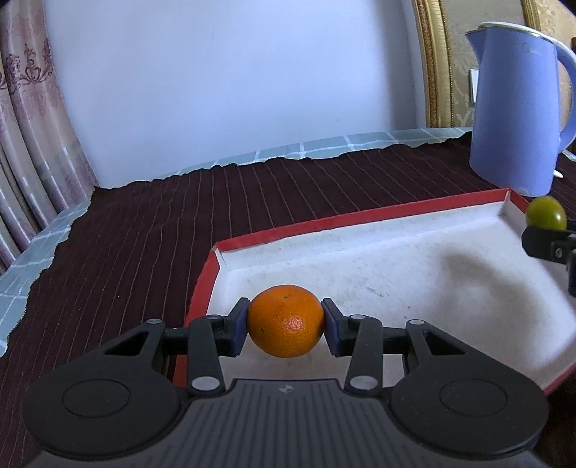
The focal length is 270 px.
the spot at pixel (510, 224) distance to camera: 213 mm
the spot at pixel (198, 51) or the spot at pixel (94, 113) farther away: The spot at pixel (94, 113)
3D dist the spot at pixel (396, 445) to the spot at pixel (214, 212): 344 mm
the spot at pixel (136, 245) camera distance: 330 mm
estimated depth of the spot at pixel (396, 445): 38 mm
